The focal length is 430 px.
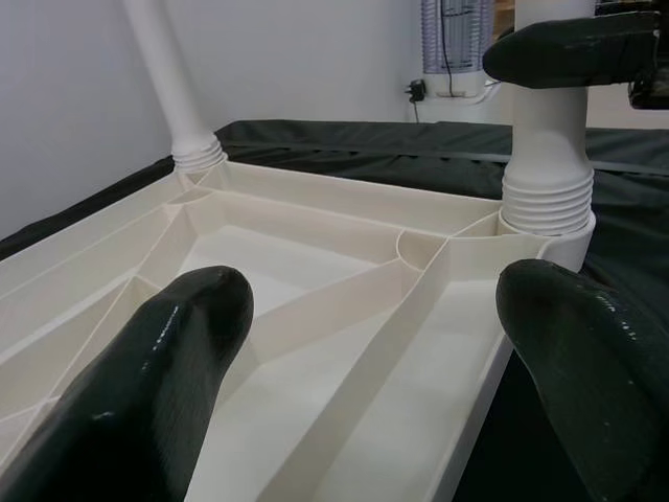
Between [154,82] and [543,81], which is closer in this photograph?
[543,81]

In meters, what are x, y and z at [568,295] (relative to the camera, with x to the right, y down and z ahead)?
(0.042, 0.009, 0.078)

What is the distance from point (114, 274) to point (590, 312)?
34.5 centimetres

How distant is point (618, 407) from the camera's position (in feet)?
0.208

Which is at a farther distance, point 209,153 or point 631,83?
point 209,153

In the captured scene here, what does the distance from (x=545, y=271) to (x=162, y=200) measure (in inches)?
14.88

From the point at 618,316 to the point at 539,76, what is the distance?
19.8 cm

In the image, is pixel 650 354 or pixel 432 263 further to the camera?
pixel 432 263

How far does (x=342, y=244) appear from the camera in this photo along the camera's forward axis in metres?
0.309

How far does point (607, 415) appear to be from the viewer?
0.216ft

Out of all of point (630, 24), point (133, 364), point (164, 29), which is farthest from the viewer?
point (164, 29)

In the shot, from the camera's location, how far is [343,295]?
23.7 cm

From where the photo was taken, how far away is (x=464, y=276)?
0.252 meters

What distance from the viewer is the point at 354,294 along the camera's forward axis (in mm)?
239

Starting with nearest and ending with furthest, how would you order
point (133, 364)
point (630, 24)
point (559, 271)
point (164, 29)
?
point (133, 364)
point (559, 271)
point (630, 24)
point (164, 29)

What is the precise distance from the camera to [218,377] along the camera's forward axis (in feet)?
0.290

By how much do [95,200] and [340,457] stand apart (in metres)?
0.460

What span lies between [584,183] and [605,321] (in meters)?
0.220

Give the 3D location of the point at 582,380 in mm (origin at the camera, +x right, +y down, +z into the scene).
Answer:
(42, 23, 72)

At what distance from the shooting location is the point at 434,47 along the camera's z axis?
1.123 m

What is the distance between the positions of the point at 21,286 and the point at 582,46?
0.377 metres

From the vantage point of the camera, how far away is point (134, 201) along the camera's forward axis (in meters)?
0.396

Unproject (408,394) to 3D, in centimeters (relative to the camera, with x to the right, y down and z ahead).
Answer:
(3.2, 6.6, 18.9)
